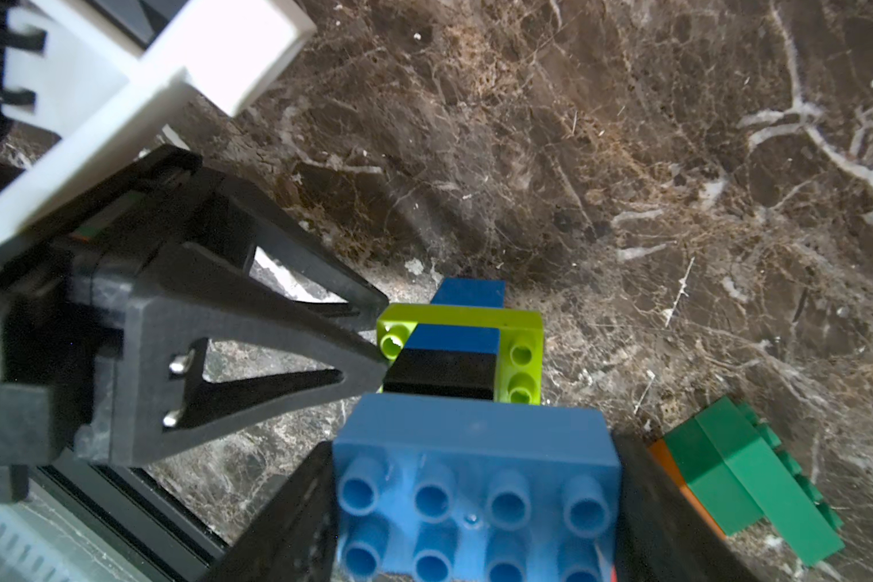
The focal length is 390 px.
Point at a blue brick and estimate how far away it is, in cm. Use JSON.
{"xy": [479, 488], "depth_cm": 8.4}
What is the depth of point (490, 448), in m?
0.086
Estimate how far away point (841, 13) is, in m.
0.165
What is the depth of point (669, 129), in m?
0.180
